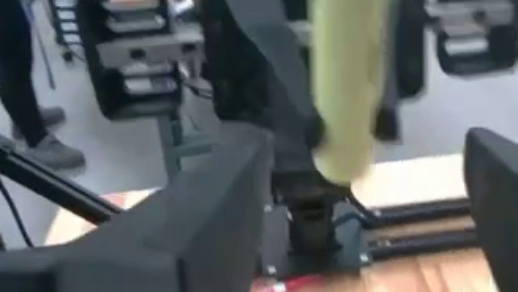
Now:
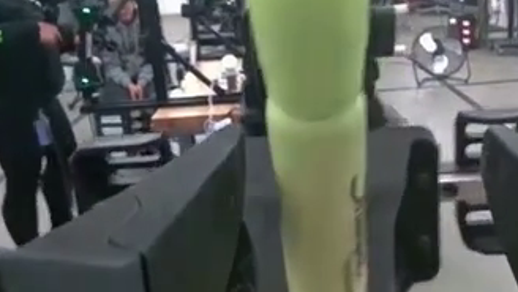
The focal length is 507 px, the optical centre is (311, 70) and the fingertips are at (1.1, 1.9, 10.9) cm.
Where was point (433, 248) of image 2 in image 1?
[419, 71]
